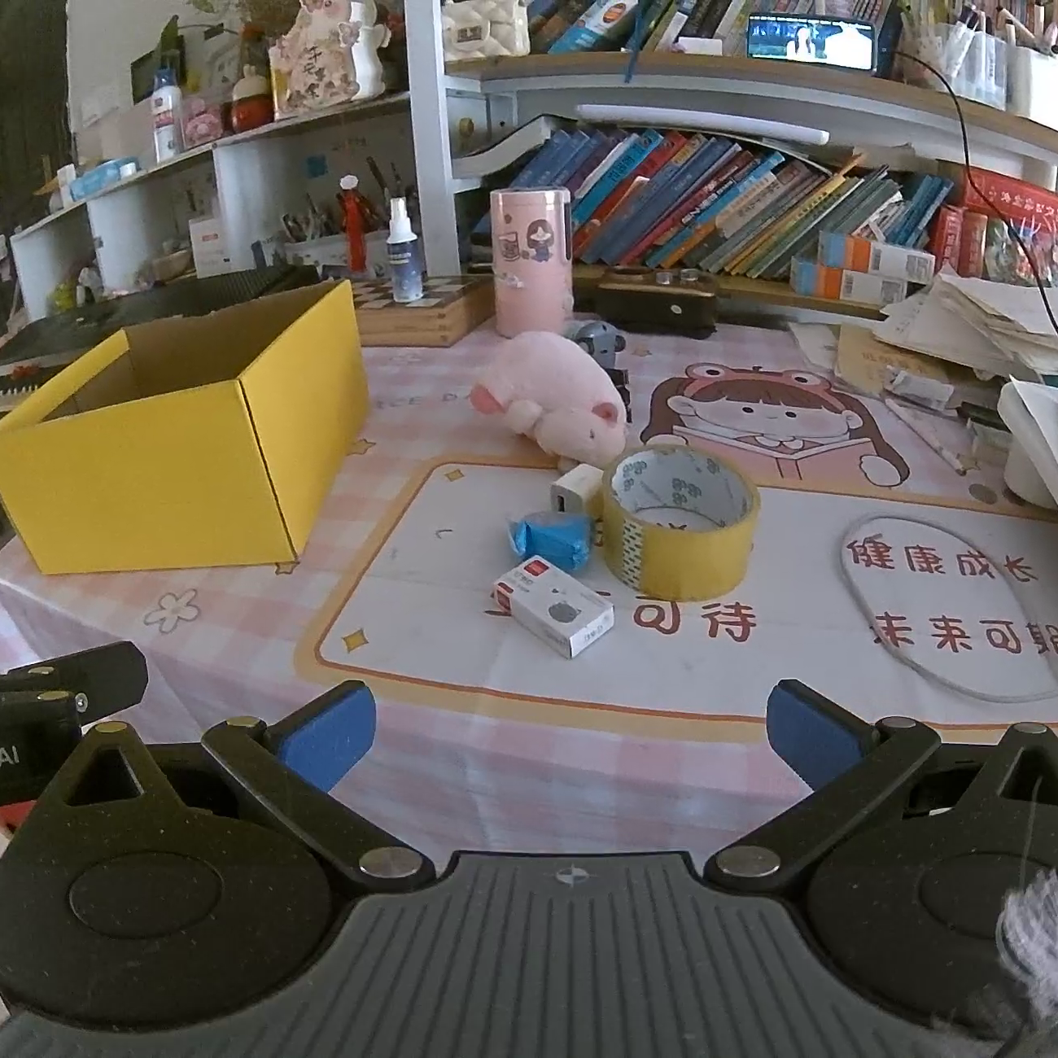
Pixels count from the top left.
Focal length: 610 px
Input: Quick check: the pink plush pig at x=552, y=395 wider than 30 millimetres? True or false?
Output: True.
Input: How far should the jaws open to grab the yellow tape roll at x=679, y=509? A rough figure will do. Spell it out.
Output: Seventy-seven millimetres.
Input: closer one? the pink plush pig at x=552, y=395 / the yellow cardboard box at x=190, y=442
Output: The yellow cardboard box.
